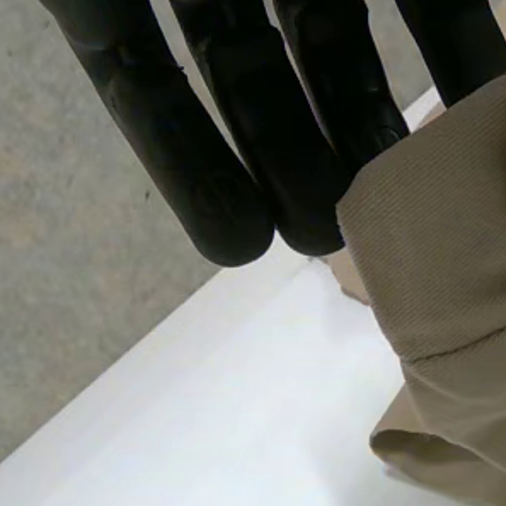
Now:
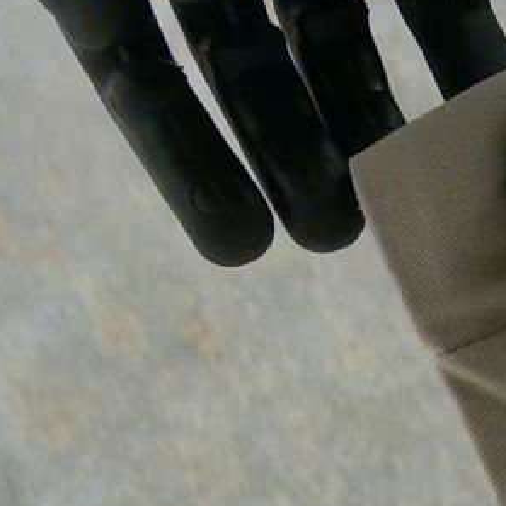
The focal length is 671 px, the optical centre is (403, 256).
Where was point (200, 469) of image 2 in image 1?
out of view
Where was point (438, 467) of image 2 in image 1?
hidden
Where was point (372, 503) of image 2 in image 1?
[88, 121]
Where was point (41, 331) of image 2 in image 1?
out of view
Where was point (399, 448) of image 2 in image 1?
hidden
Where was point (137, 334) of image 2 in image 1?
out of view
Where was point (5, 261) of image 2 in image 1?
out of view
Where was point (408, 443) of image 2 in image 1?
hidden
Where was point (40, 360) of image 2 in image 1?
out of view
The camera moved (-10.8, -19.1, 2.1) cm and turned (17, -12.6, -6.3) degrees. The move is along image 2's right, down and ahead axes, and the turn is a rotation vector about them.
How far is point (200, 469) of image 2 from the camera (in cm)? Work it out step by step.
In image 1: out of view, so can't triangulate
Depth ≈ 59.8 cm
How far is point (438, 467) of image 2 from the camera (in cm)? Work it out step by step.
In image 1: hidden, so can't triangulate
Depth ≈ 64.4 cm
